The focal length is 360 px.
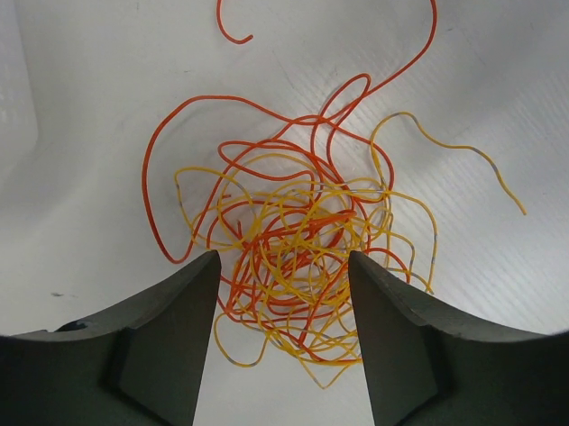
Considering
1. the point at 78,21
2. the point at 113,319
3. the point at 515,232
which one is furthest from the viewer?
the point at 515,232

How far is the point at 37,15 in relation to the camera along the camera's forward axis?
19.4cm

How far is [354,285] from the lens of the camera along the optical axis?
140 mm

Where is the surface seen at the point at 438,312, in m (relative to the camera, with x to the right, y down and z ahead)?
(0.036, 0.024, 0.084)

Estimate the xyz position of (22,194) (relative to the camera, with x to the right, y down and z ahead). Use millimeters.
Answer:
(-161, -11, 214)

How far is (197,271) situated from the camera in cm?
11.7

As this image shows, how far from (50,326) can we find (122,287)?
58 mm

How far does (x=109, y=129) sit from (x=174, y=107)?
1.60 inches

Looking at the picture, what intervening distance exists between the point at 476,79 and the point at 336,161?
95mm

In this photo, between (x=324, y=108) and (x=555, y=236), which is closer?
(x=324, y=108)

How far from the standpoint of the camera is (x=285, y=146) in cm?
21.2

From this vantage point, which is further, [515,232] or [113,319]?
[515,232]

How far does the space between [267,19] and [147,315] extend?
0.18 meters

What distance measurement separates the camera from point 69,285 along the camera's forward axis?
22.7cm

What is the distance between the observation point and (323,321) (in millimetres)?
238

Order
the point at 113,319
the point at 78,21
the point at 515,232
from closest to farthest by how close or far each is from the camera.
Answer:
1. the point at 113,319
2. the point at 78,21
3. the point at 515,232

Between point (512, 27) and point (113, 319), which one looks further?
point (512, 27)

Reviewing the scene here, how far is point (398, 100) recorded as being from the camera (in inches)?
8.27

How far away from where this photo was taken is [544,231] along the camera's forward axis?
0.23m

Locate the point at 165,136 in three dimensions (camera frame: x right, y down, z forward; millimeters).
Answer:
(-72, -45, 209)

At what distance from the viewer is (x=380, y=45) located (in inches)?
8.02

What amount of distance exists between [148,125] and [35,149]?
6.9cm

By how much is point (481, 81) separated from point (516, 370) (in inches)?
8.24
